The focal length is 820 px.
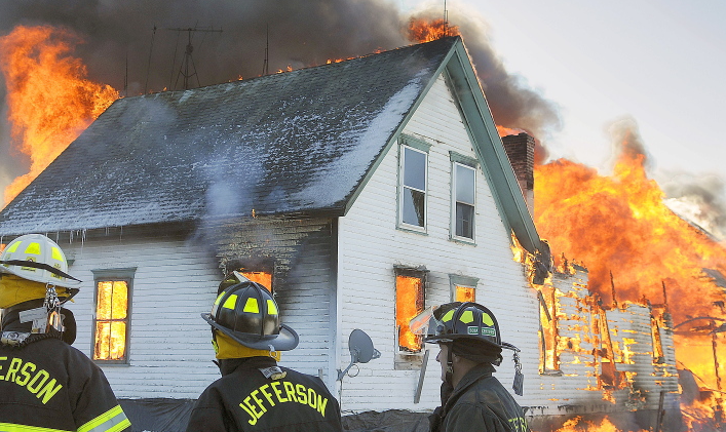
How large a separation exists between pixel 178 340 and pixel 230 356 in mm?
12384

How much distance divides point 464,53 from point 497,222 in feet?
12.3

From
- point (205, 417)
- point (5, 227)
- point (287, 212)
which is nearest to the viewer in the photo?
point (205, 417)

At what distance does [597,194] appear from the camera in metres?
21.5

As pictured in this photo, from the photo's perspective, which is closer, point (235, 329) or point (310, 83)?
point (235, 329)

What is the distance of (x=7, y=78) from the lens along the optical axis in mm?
25188

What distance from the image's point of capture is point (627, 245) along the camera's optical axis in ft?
70.4

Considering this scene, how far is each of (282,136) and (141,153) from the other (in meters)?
3.91

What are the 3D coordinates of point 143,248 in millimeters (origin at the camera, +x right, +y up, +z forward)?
(-4321, -647, 15913)

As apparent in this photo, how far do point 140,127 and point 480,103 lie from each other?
8.14 meters

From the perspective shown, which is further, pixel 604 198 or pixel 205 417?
pixel 604 198

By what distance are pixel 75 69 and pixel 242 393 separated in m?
24.1

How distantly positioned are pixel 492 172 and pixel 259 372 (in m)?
15.1

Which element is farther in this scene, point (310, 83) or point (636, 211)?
point (636, 211)

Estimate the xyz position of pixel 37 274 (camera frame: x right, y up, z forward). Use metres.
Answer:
(-1.50, -0.27, 3.70)

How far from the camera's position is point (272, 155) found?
618 inches

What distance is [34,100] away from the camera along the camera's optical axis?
2416 cm

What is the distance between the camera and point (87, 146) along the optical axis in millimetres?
19606

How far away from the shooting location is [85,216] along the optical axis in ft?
54.3

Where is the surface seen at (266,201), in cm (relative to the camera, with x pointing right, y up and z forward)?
(-170, 25, 1432)

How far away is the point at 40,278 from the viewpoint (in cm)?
371

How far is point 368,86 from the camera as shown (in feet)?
54.8

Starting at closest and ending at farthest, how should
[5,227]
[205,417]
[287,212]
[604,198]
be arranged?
[205,417]
[287,212]
[5,227]
[604,198]
